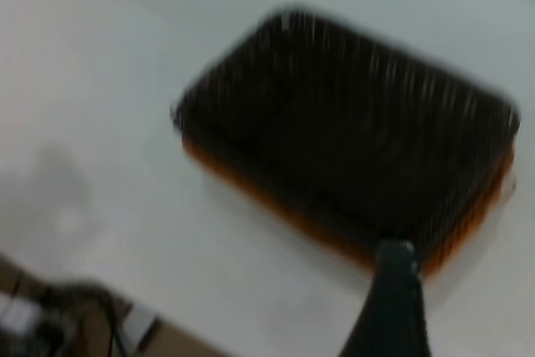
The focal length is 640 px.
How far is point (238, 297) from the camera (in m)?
0.643
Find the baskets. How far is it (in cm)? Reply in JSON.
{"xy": [350, 156], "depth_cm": 69.5}
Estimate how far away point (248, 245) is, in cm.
67.3
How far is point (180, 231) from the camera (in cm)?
69.2
